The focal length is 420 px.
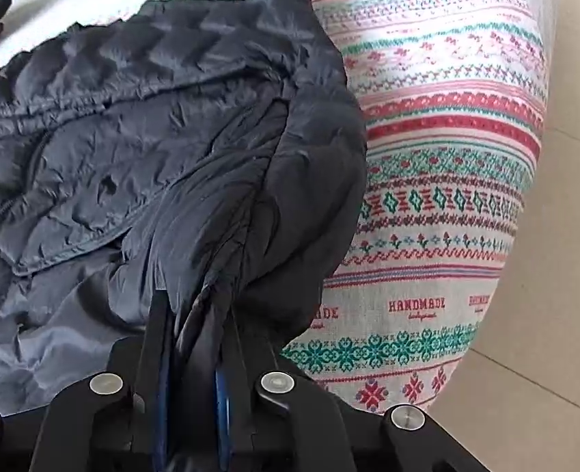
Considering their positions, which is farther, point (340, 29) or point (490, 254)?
point (340, 29)

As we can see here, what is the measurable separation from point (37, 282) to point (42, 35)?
0.61m

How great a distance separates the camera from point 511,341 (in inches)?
23.56

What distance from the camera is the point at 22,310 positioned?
9.10 inches

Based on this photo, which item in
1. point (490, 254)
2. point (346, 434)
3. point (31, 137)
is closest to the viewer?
point (346, 434)

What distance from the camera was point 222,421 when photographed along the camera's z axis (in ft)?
0.25

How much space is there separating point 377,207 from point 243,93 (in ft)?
0.50

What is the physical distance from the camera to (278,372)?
0.09 m

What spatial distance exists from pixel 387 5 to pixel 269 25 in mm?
179

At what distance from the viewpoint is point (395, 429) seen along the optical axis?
73mm

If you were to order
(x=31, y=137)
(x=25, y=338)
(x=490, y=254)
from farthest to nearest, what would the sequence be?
1. (x=31, y=137)
2. (x=490, y=254)
3. (x=25, y=338)

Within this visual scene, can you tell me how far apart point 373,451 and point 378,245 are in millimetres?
192

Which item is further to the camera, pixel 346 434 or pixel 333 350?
pixel 333 350

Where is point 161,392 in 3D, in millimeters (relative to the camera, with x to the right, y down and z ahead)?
(-24, 32, 78)

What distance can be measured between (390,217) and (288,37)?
0.21 metres

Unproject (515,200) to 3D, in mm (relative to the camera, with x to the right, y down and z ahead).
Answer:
(178, -22, 295)

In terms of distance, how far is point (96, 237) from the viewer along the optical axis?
24.9cm

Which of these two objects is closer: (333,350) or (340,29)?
(333,350)

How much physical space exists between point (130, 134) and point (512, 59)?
0.38 meters

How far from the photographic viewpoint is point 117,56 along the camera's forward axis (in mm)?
382

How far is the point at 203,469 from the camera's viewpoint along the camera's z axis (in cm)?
8.1

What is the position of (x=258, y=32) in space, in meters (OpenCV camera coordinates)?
(-0.024, -0.198, 0.379)

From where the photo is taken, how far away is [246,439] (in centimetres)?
7.0
